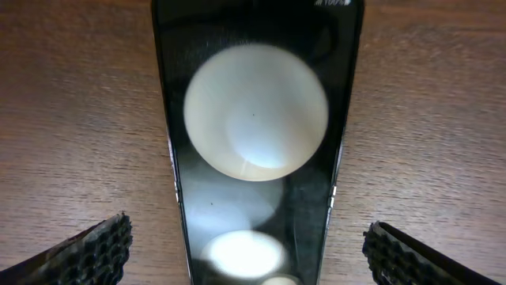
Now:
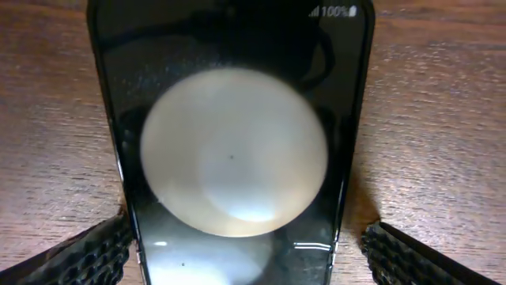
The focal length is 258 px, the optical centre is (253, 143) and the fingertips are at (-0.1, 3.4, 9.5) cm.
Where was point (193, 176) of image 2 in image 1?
[222, 129]
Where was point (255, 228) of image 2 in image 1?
[269, 174]
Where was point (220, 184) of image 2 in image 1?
[245, 136]
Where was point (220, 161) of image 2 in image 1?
[245, 117]
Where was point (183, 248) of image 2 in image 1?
[212, 190]
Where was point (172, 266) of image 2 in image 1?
[203, 205]
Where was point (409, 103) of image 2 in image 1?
[394, 74]
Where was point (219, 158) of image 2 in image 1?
[244, 115]
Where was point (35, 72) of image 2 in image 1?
[105, 48]
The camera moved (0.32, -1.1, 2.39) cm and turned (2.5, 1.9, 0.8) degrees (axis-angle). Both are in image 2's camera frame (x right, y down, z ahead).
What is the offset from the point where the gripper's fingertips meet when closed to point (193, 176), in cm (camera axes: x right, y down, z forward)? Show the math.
Match in image 1: (222, 129)
Lens distortion: small
Without the rotation = (222, 129) rotated by (-2.5, -1.9, -0.8) degrees = (213, 141)
Disparity in y = 141 - 176 = -35 px
Pixels from centre = 141 - 143 = -2 px
Depth = (focal length * move down - pixels from centre * move ahead) / disparity = (258 * (-1.1) - (-2) * 2.39) / (-35) = (-283.8 - (-4.78)) / (-35) = -279.02 / (-35) = 8.0 cm
Right of the camera = (x - centre x) * depth / focal length = (193 - 253) * 8.0 / 258 = -1.9 cm
Down from the camera = (y - centre y) * depth / focal length = (176 - 143) * 8.0 / 258 = 1.0 cm
From the fingertips = (right, down, depth) - fingertips = (-1.9, 1.0, 8.0) - (-0.1, 3.4, 9.5) = (-1.8, -2.4, -1.5) cm
If I closed now, would that point be between the fingertips? no
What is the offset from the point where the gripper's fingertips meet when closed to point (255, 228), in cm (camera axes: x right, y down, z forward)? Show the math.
Match in image 1: (269, 174)
Lens distortion: small
Without the rotation = (269, 174) rotated by (-2.5, -1.9, -0.8) degrees = (261, 185)
Disparity in y = 185 - 228 = -43 px
Pixels from centre = 185 - 143 = 42 px
Depth = (focal length * move down - pixels from centre * move ahead) / disparity = (258 * (-1.1) - 42 * 2.39) / (-43) = (-283.8 - 100.38) / (-43) = -384.18 / (-43) = 8.9 cm
Right of the camera = (x - centre x) * depth / focal length = (255 - 253) * 8.9 / 258 = 0.1 cm
Down from the camera = (y - centre y) * depth / focal length = (228 - 143) * 8.9 / 258 = 2.9 cm
From the fingertips = (right, down, depth) - fingertips = (0.1, 2.9, 8.9) - (-0.1, 3.4, 9.5) = (0.2, -0.5, -0.6) cm
If I closed now, would that point be between the fingertips? yes
